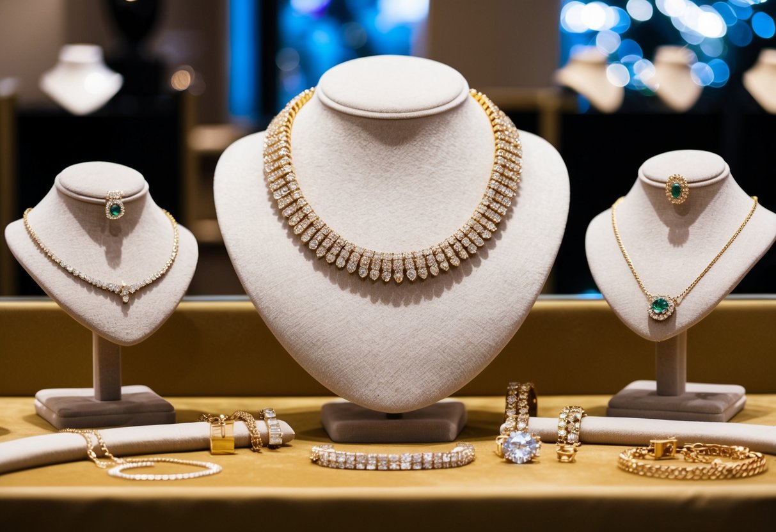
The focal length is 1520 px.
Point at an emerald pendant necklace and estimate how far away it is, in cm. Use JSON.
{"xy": [667, 302], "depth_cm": 101.4}
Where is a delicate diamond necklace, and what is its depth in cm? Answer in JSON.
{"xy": [382, 259], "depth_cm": 98.4}
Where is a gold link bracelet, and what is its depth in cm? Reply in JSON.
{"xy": [695, 455], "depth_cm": 94.8}
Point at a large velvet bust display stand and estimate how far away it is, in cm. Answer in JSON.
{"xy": [392, 201], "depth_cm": 99.7}
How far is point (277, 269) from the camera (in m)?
0.982
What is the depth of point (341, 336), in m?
0.970
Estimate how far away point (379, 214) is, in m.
0.996
